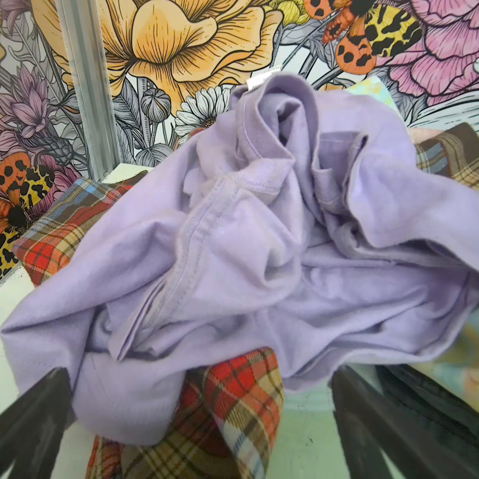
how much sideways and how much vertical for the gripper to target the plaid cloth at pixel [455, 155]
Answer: right 23.4cm, up 3.5cm
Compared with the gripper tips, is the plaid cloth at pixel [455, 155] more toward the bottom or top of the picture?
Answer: top
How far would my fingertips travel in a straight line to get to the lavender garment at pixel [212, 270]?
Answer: about 4.0cm
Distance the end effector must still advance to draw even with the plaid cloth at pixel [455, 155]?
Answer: about 18.3cm
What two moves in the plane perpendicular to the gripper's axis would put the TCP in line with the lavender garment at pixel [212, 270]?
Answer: right 0.5cm, up 2.4cm
